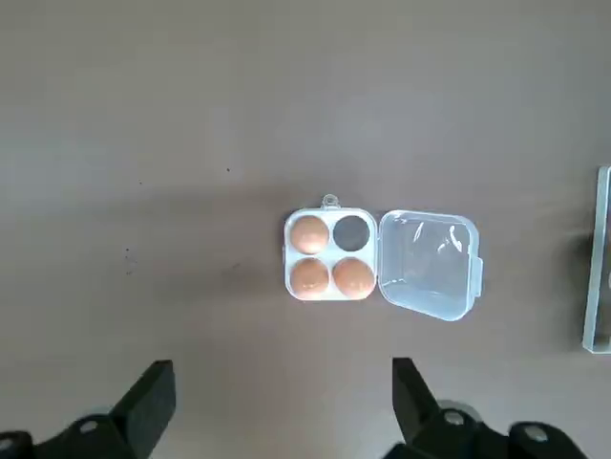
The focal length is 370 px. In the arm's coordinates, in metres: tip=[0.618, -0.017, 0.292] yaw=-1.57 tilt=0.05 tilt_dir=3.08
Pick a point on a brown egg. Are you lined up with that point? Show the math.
Brown egg: pixel (353, 276)
Going straight down, the gripper lands at: (299, 247)
Error right in the image ≈ 0.057 m
Error up in the image ≈ -0.034 m
Image right, in the arm's axes = (cos(yaw), sin(yaw)) = (cos(-1.57), sin(-1.57)) = (0.001, -1.000)
Image up, in the arm's axes = (-sin(yaw), cos(yaw)) = (1.000, 0.001)
Move = error right × image right + error up × image up = 0.057 × (0.001, -1.000) + (-0.034) × (1.000, 0.001) = (-0.034, -0.057) m
Target = tip + move = (0.618, -0.017) + (-0.034, -0.057) = (0.584, -0.074) m
Distance to move = √((-0.034)² + (-0.057)²) = 0.066 m
Lined up (within 0.02 m)? 0.066 ≥ 0.02, so no
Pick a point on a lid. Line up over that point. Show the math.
Lid: pixel (430, 263)
Going straight down, the gripper lands at: (299, 247)
Error right in the image ≈ 0.136 m
Error up in the image ≈ -0.018 m
Image right, in the arm's axes = (cos(yaw), sin(yaw)) = (cos(-1.57), sin(-1.57)) = (0.001, -1.000)
Image up, in the arm's axes = (-sin(yaw), cos(yaw)) = (1.000, 0.001)
Move = error right × image right + error up × image up = 0.136 × (0.001, -1.000) + (-0.018) × (1.000, 0.001) = (-0.018, -0.136) m
Target = tip + move = (0.618, -0.017) + (-0.018, -0.136) = (0.600, -0.153) m
Distance to move = √((-0.018)² + (-0.136)²) = 0.137 m
Lined up before the move (within 0.02 m)? 0.137 ≥ 0.02, so no
